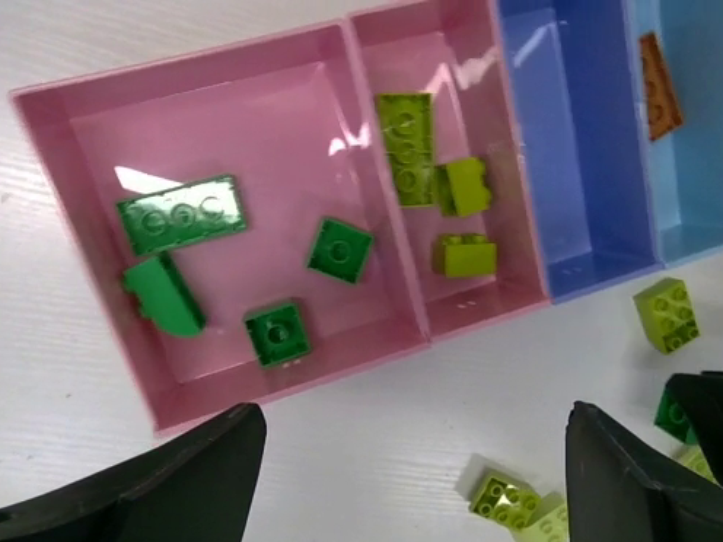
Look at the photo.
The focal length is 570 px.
1. In pixel coordinates where y counts downward from the top row, which of the yellow-green lego at (663,305) or the orange-brown lego at (663,108) has the larger y value?
the yellow-green lego
2. Which edge of the image, right or left, is the gripper closer to than the orange-brown lego at (663,108) is?
left
3. If the arm reached for the image centre instead of the orange-brown lego at (663,108), which way would it need to shift to reach the orange-brown lego at (663,108), right or left?
right
